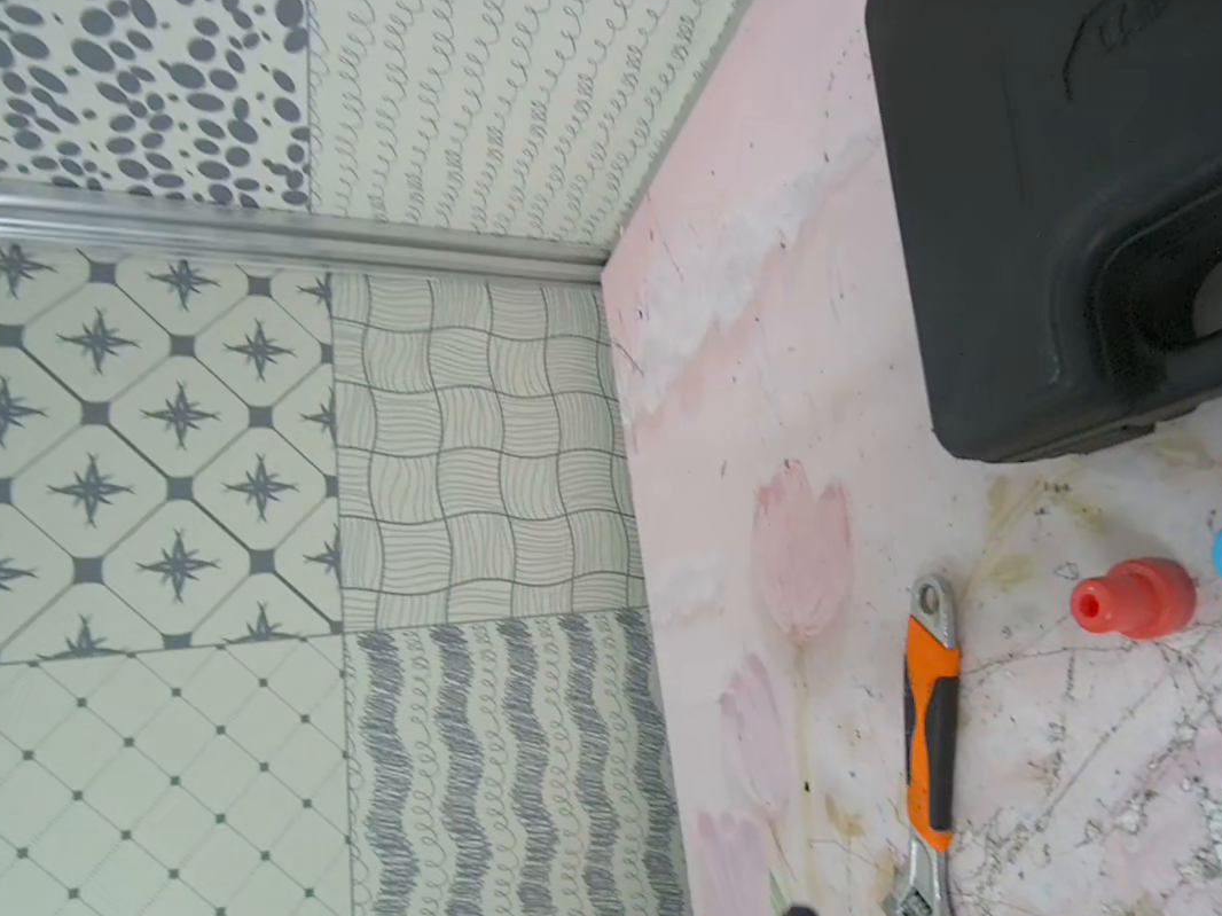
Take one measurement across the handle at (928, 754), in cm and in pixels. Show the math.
Actual size ≈ 9.4 cm
Edges: (924, 841), (934, 635)
Apparent size = √((934 − 924)² + (841 − 635)²) = 206 px
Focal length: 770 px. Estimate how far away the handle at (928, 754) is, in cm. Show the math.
Distance = focal length × actual size / apparent size = 770 × 9.4 / 206 = 35.1 cm
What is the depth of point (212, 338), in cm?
64.6
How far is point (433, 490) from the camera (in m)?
0.692
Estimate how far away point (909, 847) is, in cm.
38.5
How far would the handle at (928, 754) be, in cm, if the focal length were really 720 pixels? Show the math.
Distance = focal length × actual size / apparent size = 720 × 9.4 / 206 = 32.9 cm
